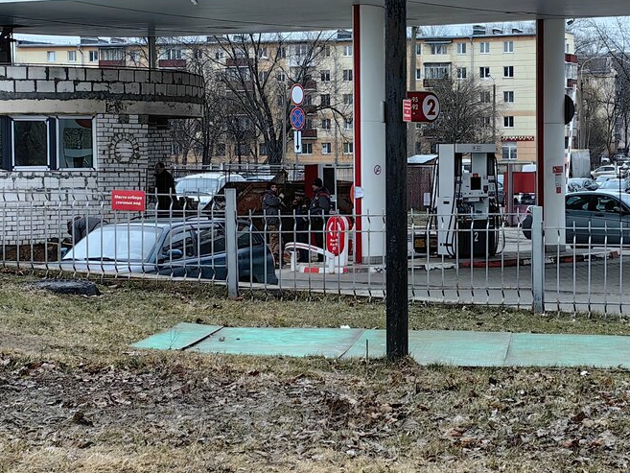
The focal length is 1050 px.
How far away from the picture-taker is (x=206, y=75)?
63.5 meters

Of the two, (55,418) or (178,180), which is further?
(178,180)

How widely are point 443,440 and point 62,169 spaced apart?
706 inches

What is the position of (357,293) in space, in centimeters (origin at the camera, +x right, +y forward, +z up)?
(62, 1538, -83)

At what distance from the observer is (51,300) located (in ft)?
45.6

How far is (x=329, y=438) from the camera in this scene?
746 cm

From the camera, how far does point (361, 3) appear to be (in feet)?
66.2

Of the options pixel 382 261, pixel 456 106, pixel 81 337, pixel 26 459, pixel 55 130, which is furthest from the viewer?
pixel 456 106

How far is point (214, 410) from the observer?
27.2 feet

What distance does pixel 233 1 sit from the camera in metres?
20.5

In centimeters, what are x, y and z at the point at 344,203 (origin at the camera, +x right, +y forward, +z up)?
(76, 2682, 83)

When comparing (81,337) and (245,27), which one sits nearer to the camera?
(81,337)

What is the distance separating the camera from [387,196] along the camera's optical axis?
9486 mm

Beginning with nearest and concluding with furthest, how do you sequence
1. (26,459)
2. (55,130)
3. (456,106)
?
(26,459)
(55,130)
(456,106)

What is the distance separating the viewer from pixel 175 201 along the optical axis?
20620 mm

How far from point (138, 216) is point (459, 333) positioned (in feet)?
20.3

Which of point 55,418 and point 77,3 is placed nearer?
point 55,418

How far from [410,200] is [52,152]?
2227 cm

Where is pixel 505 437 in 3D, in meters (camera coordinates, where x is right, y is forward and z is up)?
(1.34, 7.38, -1.41)

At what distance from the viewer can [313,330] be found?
40.4ft

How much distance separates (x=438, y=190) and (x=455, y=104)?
133ft

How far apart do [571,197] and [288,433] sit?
20950 millimetres

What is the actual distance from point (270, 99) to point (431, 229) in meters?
42.8
